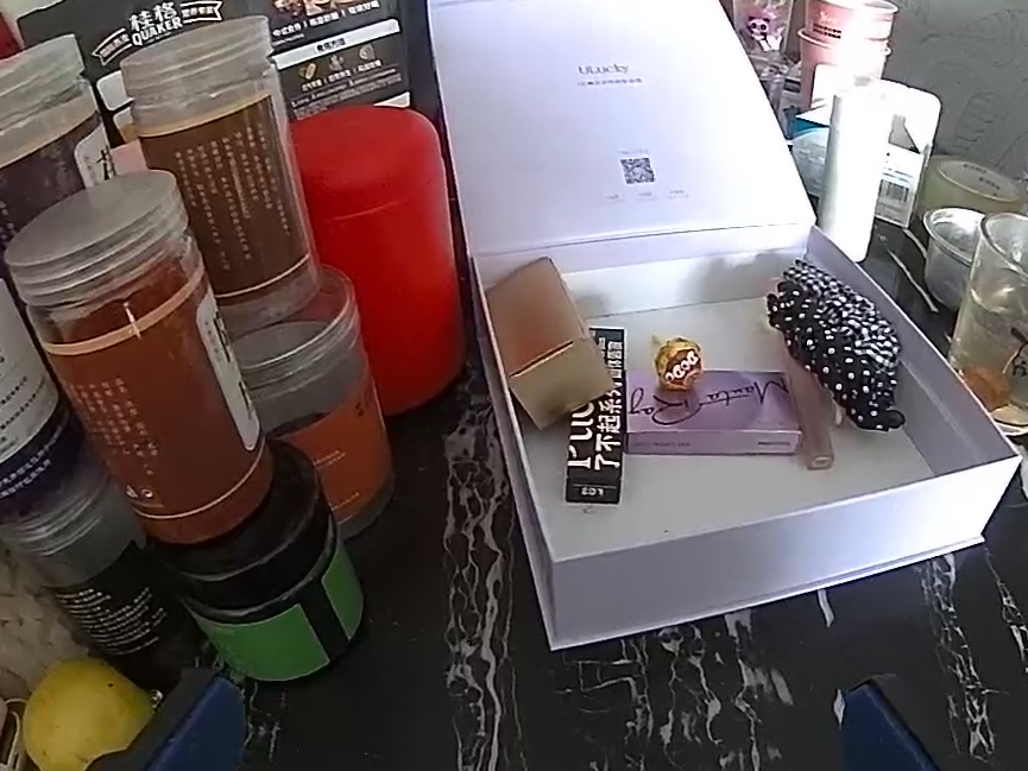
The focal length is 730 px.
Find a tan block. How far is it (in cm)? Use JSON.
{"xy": [547, 349], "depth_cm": 34.2}
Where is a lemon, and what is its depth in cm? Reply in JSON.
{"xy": [81, 718], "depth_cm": 22.3}
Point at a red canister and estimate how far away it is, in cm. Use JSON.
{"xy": [374, 256], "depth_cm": 32.5}
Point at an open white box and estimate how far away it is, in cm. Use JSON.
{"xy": [779, 539], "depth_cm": 27.3}
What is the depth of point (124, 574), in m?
0.246
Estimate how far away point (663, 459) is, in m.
0.362
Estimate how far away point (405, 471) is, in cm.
37.0
